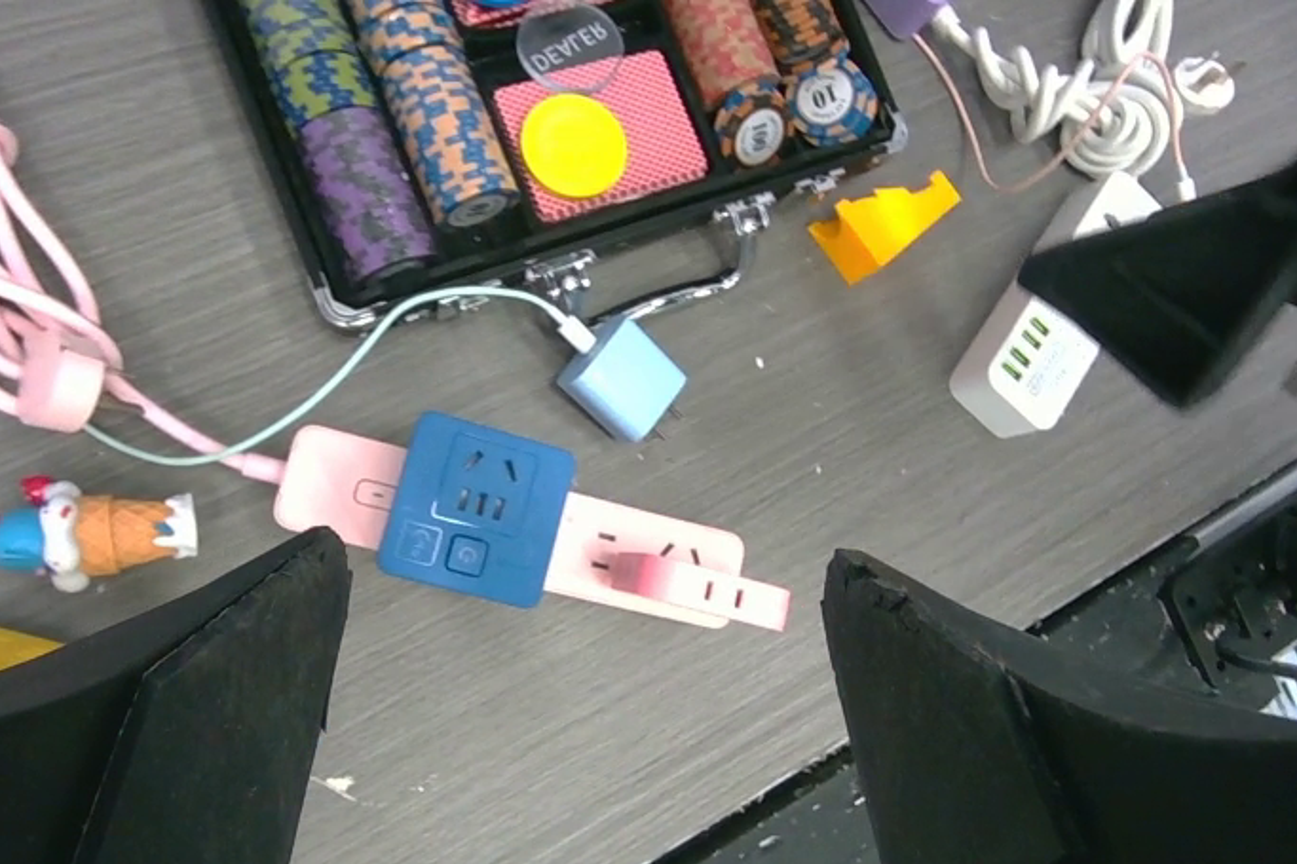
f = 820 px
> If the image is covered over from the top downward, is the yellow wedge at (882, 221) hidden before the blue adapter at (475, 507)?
yes
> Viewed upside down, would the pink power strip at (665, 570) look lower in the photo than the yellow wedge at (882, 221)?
no
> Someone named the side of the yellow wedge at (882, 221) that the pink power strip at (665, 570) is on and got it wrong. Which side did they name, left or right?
right
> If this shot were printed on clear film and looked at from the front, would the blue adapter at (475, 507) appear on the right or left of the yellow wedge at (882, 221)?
left
